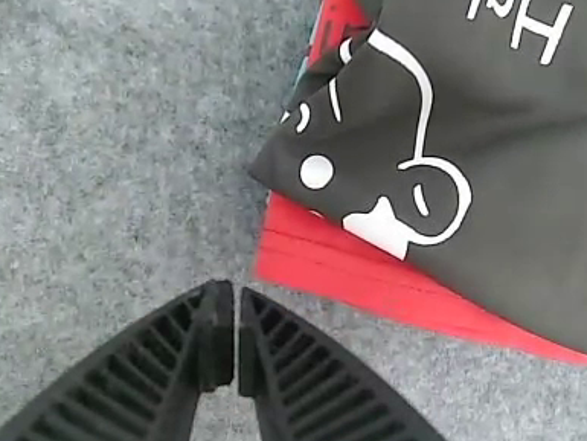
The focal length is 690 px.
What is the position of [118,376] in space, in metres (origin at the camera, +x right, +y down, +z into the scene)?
(-0.026, 0.023, 0.104)

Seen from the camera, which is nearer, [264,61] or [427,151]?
[427,151]

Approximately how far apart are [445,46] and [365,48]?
0.079ft

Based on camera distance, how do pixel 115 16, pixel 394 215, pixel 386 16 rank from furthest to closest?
pixel 115 16 > pixel 394 215 > pixel 386 16

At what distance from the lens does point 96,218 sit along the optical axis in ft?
0.795

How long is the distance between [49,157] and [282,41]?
0.094 metres

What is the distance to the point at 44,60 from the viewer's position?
23.3cm

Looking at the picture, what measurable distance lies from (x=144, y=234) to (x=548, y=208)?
13.7 centimetres

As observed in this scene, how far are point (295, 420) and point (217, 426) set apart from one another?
17.4cm

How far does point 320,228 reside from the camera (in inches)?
8.82

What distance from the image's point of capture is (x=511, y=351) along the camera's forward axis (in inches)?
11.44

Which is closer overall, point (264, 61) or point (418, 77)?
point (418, 77)

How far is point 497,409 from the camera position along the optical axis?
0.956ft

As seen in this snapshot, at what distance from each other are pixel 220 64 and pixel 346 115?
6.7 cm

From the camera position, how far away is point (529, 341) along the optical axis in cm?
23.3

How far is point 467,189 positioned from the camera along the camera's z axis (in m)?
0.215

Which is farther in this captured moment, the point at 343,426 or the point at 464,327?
the point at 464,327

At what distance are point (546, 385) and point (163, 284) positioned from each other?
0.548 feet

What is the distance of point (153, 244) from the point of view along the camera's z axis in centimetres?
24.8

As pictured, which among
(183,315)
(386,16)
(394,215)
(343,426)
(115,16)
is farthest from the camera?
(115,16)

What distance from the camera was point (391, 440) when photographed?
0.090 meters

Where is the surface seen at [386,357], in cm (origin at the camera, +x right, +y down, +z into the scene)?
(3.7, 5.4, 27.6)

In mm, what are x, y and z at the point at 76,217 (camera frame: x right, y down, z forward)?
(-76, -1, 241)
